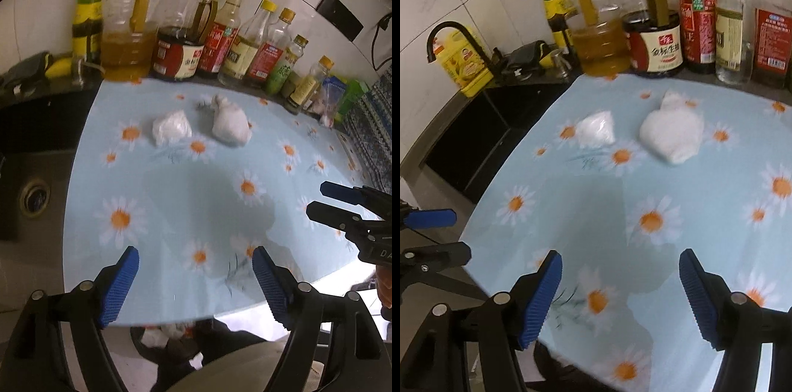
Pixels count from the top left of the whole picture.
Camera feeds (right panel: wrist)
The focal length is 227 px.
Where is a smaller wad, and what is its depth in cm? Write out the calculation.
Position in the image: (595, 127)
Endpoints: (590, 115), (598, 148)
Apparent size = √((598 − 590)² + (148 − 115)²) = 34 px
Physical size ≈ 4.5 cm
Depth = focal length × physical size / apparent size = 227 × 4.5 / 34 = 30.0 cm
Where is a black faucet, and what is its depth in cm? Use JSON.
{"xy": [475, 46], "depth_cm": 43.6}
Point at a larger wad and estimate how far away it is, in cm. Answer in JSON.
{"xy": [673, 130], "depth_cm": 22.9}
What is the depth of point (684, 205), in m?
0.234
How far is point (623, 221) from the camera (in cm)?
24.3
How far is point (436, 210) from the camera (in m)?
0.171
